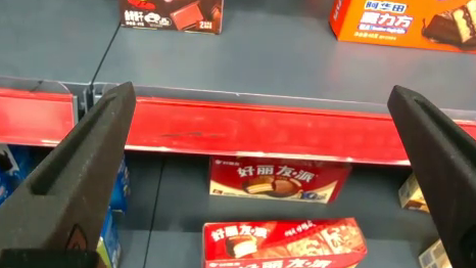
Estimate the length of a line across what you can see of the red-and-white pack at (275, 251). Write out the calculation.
Real size ≈ 23.4 cm
Edges: (205, 254), (366, 249)
Size in the image = √((366 - 205)² + (254 - 249)²) = 161 px
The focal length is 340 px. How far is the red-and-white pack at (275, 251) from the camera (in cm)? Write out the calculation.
Depth = focal length × real size / size in the image = 340 × 23.4 / 161 = 49.4 cm
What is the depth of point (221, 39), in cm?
30.6
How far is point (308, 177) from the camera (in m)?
0.621
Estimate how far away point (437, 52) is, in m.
0.333
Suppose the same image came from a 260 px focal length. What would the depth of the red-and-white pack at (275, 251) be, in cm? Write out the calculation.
Depth = focal length × real size / size in the image = 260 × 23.4 / 161 = 37.8 cm
